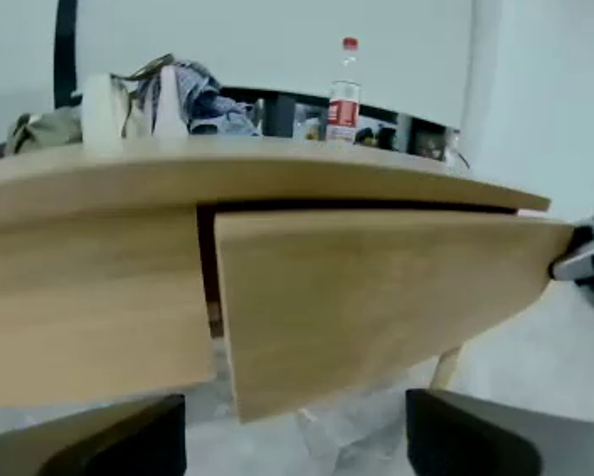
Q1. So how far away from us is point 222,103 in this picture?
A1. ~28.5 in.

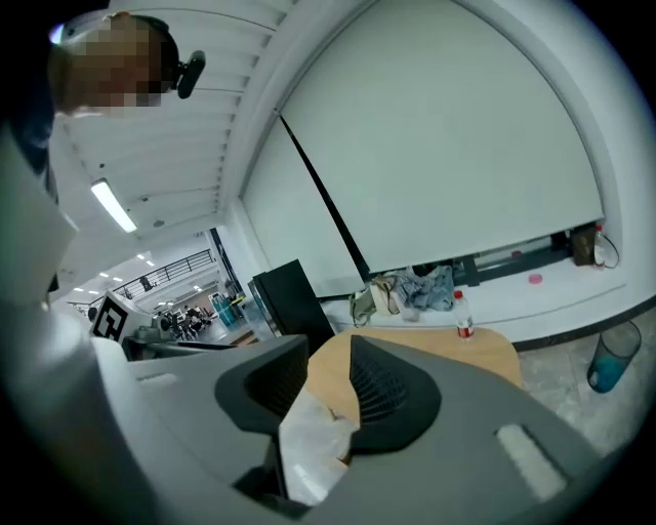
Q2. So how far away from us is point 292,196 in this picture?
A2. ~63.1 in.

